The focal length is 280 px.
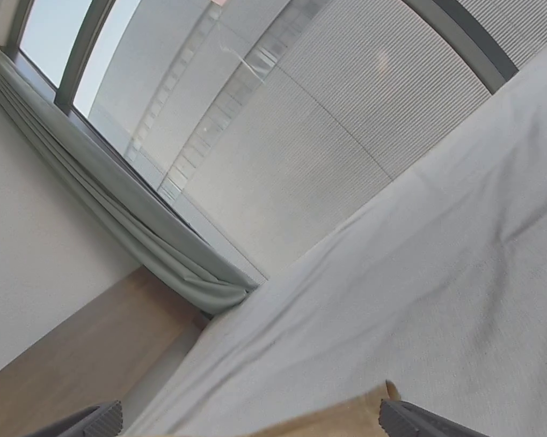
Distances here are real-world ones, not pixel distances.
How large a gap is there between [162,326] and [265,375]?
0.93m

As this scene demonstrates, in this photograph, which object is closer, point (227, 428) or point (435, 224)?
point (227, 428)

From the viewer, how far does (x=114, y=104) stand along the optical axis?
1345mm

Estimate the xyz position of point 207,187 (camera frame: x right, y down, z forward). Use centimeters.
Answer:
(-31.3, -15.0, 131.3)

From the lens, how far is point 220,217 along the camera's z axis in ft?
4.37

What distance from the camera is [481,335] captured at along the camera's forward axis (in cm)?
18.6

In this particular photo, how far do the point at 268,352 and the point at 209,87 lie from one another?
1.11 metres

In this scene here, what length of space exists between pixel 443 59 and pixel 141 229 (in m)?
1.43

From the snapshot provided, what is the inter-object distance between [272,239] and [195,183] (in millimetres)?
461

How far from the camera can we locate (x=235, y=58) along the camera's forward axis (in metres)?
1.10

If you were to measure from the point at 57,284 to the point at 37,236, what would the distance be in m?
0.29

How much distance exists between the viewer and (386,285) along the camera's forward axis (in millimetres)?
385

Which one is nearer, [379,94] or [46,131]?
[379,94]

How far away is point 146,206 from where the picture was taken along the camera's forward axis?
48.31 inches

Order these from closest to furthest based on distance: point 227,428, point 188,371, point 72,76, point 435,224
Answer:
point 227,428, point 435,224, point 188,371, point 72,76

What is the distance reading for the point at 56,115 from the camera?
1239 millimetres

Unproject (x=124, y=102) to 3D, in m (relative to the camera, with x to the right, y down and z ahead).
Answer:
(-0.767, -0.637, 1.321)

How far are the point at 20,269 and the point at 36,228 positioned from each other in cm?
25.6

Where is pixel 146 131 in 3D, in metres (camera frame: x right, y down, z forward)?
(-0.635, -0.463, 1.327)

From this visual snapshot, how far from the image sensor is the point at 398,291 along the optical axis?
1.132ft

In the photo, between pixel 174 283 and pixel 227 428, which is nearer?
pixel 227 428

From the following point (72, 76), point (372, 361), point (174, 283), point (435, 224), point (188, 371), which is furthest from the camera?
point (72, 76)

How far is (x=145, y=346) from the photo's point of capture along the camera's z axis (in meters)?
1.04
